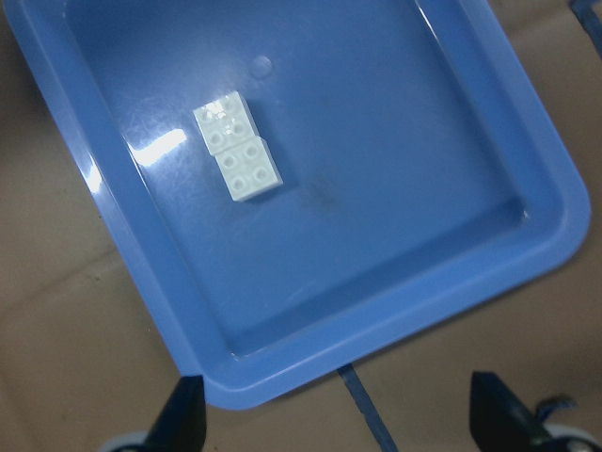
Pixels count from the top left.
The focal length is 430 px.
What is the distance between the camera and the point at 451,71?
Approximately 27.6 cm.
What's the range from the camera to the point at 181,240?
Approximately 30.3 cm.
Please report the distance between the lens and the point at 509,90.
Approximately 24.7 cm.
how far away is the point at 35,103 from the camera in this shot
Approximately 31.4 cm.
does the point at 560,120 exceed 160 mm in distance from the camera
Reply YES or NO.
YES.
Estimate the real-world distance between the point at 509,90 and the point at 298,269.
Approximately 16.7 cm.
